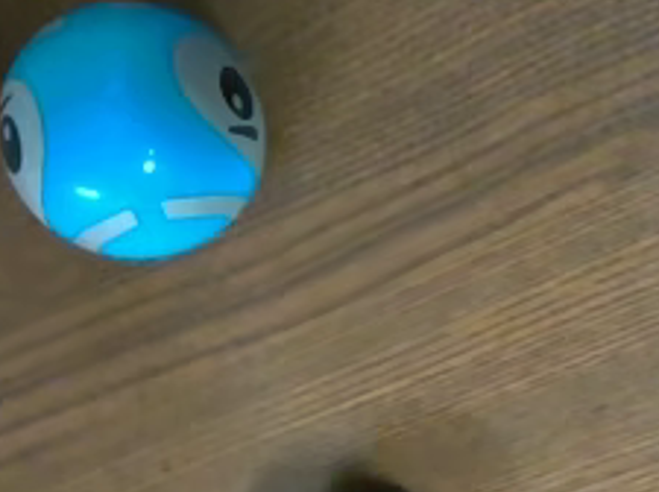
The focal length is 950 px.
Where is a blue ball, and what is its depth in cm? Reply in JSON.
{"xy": [130, 127], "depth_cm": 20.5}
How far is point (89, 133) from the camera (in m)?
0.205
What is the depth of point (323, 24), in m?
0.248
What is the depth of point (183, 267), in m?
0.271
